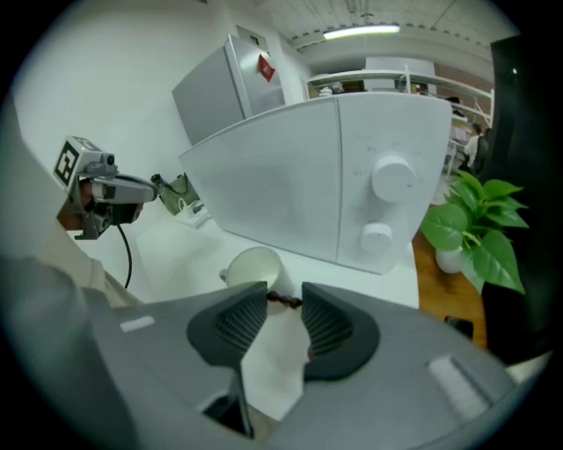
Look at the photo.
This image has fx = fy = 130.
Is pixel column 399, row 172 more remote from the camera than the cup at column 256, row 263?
No

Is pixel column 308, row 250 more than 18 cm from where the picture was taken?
Yes

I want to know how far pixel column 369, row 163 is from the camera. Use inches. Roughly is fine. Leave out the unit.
4

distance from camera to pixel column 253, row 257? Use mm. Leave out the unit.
192

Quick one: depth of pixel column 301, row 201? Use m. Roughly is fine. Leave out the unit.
0.18

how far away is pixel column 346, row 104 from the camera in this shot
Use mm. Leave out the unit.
82

